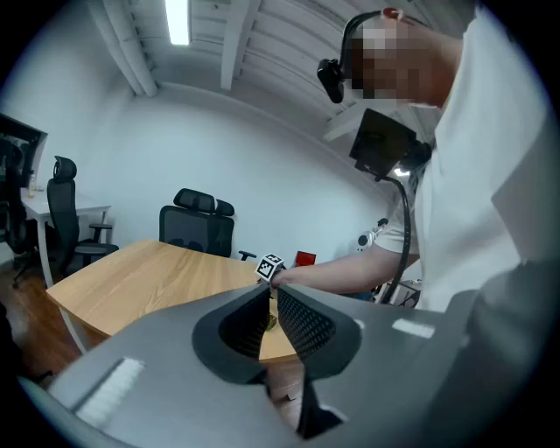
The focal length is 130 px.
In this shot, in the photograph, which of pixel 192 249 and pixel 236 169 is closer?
pixel 192 249

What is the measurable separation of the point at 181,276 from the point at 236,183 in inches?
42.41

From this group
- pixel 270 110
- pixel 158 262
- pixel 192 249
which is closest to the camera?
pixel 158 262

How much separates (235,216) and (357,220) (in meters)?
1.875

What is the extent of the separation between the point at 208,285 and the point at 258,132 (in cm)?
153.0

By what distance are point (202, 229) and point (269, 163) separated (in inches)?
38.97

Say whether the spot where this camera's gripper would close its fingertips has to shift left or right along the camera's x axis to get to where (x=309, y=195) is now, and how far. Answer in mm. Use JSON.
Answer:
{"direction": "right", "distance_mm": 371}

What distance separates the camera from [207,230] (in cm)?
100.6

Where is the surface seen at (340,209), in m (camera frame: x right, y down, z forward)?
(0.906, -0.193, 1.853)

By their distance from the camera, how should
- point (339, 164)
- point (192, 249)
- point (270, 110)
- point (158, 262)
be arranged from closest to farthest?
1. point (158, 262)
2. point (192, 249)
3. point (270, 110)
4. point (339, 164)

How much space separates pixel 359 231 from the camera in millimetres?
2073

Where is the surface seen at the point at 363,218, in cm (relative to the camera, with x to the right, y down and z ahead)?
(144.9, -7.4, 206.4)

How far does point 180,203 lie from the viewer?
0.866 meters

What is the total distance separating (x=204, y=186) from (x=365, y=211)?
7.917 feet

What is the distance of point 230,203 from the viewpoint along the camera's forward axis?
1362 mm

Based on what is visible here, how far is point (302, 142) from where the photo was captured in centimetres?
150.1

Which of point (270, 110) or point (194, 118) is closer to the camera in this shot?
point (194, 118)

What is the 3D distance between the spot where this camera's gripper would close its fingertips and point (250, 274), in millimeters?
753

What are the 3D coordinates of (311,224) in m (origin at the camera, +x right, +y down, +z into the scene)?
(0.429, 0.025, 1.726)

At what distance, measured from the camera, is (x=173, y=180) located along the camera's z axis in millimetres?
1120

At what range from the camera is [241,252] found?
4.429ft

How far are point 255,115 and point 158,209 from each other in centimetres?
148.9

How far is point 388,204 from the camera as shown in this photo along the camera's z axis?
2322 millimetres

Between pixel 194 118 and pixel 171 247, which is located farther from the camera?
pixel 194 118

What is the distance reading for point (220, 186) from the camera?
129.7cm

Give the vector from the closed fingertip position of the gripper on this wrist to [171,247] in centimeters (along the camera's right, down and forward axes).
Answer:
(-72.2, 10.9, 61.2)

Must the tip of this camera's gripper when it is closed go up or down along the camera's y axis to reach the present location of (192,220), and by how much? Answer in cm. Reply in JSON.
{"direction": "up", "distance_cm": 6.6}
